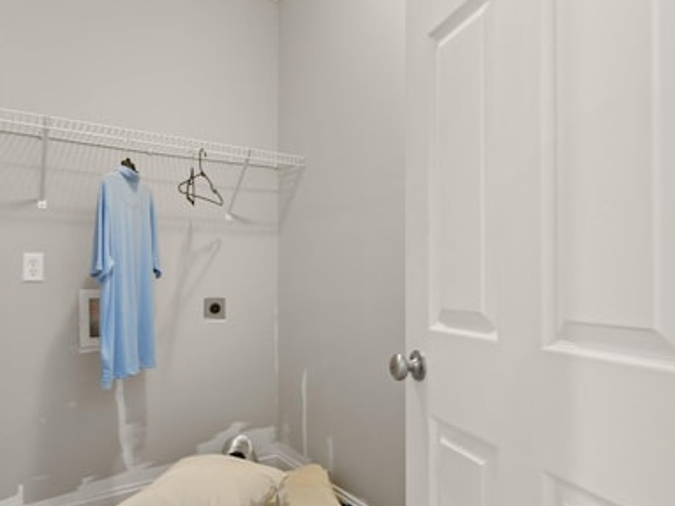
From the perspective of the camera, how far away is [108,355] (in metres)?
1.95

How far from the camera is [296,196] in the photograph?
2598 millimetres

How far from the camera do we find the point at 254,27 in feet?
8.93

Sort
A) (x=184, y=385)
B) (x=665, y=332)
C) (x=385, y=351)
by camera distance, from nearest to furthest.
(x=665, y=332)
(x=385, y=351)
(x=184, y=385)

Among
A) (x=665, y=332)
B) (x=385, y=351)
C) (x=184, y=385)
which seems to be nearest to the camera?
(x=665, y=332)

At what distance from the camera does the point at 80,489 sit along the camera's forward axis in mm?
2136

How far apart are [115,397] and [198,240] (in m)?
0.83

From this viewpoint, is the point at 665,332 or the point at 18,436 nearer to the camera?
the point at 665,332

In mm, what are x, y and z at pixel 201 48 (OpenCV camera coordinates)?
(-678, -1018, 2545)

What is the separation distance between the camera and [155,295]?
2.35 metres

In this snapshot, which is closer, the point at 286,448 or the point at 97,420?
the point at 97,420

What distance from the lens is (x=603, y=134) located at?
0.64m

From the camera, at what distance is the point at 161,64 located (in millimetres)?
2431

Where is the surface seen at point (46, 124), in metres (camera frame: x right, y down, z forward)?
(-1.14, -0.50, 1.99)

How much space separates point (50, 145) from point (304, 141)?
1.13 metres

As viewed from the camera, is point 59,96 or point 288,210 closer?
point 59,96

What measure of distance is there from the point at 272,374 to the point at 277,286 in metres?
0.49

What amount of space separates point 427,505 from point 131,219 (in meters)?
1.64

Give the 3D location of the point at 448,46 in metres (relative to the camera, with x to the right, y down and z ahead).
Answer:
(0.22, -0.40, 0.97)

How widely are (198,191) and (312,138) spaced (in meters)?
0.63

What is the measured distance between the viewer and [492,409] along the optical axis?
0.81m

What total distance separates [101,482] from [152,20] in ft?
7.07

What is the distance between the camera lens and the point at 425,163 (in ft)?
3.36
